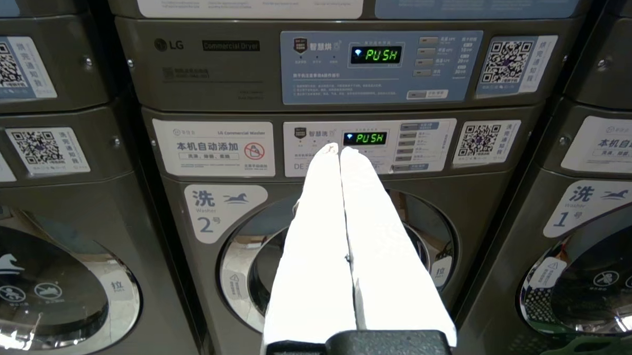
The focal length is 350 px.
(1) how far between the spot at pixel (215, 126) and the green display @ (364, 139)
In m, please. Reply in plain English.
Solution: Measured in 3D, the distance from the spot at pixel (215, 126) to the green display @ (364, 139) is 0.238 metres.
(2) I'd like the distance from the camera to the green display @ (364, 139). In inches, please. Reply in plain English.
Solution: In camera coordinates, the green display @ (364, 139) has a depth of 22.4 inches.
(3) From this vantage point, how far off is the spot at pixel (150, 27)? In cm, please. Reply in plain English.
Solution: The estimated depth of the spot at pixel (150, 27) from the camera is 45.0 centimetres.
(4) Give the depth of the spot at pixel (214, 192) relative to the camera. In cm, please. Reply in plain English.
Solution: The depth of the spot at pixel (214, 192) is 61.6 centimetres.
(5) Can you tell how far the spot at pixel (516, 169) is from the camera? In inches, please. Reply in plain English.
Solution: The spot at pixel (516, 169) sits 28.3 inches from the camera.
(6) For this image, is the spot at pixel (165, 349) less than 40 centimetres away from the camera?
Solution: nope
